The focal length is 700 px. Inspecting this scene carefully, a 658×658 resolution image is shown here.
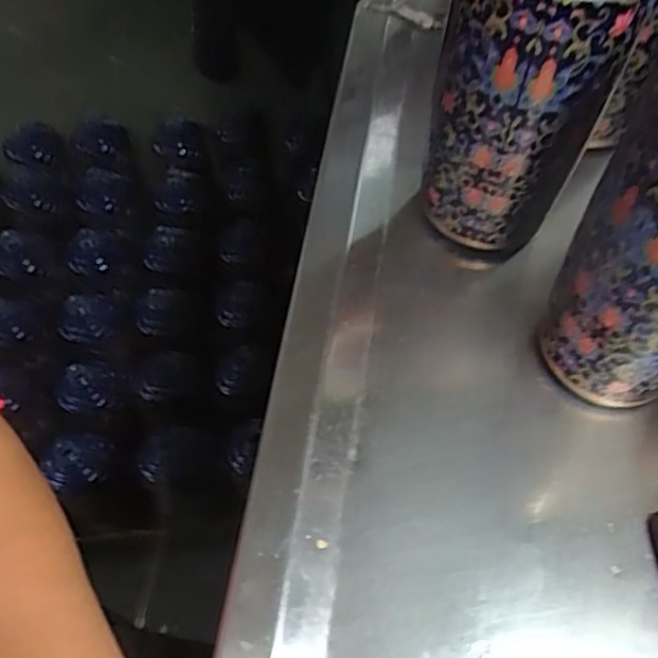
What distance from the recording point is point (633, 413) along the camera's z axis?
0.352m

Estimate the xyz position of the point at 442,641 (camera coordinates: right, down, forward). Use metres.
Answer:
(0.048, 0.133, 0.282)

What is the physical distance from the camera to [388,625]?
28.6 centimetres

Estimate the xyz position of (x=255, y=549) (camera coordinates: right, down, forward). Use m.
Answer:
(-0.032, 0.096, 0.297)

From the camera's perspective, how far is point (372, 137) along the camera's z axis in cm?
56.6

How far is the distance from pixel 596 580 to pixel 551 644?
0.122 ft

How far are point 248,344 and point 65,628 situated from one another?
631 millimetres

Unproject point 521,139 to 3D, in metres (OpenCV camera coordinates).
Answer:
(0.091, -0.088, 0.333)

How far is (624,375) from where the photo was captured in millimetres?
319

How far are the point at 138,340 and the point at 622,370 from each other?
69.3cm

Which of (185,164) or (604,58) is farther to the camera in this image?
(185,164)

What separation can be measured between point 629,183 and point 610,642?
192 millimetres

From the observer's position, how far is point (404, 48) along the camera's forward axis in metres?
0.519

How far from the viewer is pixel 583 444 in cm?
34.3

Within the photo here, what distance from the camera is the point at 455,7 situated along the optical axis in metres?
0.325

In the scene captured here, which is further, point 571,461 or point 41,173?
point 41,173

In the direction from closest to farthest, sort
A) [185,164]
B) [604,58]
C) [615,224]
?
[615,224] < [604,58] < [185,164]

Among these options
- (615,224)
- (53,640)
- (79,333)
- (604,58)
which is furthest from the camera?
(79,333)

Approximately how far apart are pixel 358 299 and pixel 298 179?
0.663 m

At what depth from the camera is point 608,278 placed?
28.8 centimetres

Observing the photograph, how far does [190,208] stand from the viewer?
1.004 meters

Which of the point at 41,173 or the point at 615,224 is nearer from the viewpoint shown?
the point at 615,224

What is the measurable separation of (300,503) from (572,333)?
0.492 ft
